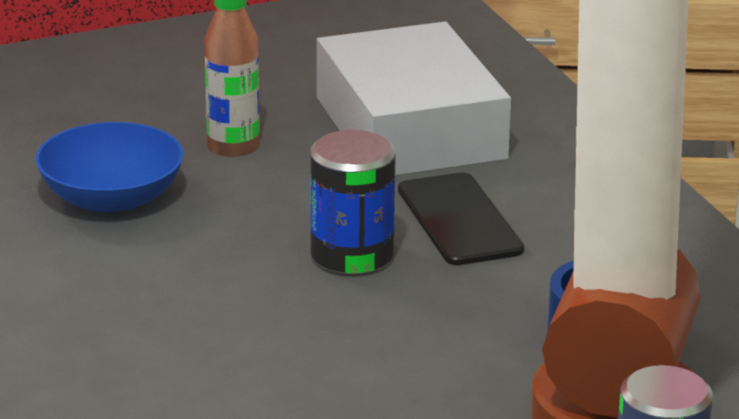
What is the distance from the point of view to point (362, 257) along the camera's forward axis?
81.54 inches

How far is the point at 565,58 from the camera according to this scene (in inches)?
127.21

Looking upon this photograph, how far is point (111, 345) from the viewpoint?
77.95 inches

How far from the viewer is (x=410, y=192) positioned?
2.201m

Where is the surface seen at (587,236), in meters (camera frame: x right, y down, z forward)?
(0.164, 0.021, 1.781)

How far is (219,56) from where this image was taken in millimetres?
2228

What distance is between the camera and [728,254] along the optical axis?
2123 millimetres

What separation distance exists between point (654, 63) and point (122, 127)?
698 millimetres

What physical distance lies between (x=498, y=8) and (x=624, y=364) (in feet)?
4.774

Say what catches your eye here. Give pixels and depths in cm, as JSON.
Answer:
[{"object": "bottle", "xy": [232, 81], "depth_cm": 223.9}, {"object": "box", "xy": [415, 95], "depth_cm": 224.7}]

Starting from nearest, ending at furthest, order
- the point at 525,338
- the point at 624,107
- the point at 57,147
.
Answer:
the point at 624,107, the point at 525,338, the point at 57,147

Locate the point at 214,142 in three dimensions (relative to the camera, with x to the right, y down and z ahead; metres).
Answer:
(-0.149, -0.064, 2.277)

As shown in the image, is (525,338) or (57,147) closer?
(525,338)

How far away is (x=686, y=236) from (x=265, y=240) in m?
0.382

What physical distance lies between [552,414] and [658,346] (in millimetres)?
111

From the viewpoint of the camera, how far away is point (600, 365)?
5.914 feet

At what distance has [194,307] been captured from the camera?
2034 mm
